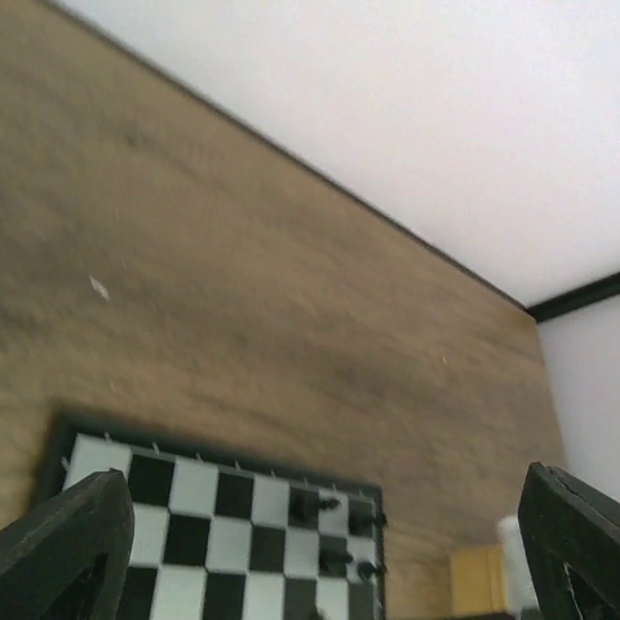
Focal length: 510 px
Side offset from my fingertips to the board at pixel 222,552?
Answer: 67 millimetres left
Side offset from my fingertips to the black pawn at pixel 366,568?
Answer: 33 millimetres right
The board — depth?
Answer: approximately 330 millimetres
If I'm looking through this camera, how far away is the black pawn at pixel 366,568?
Answer: approximately 401 millimetres
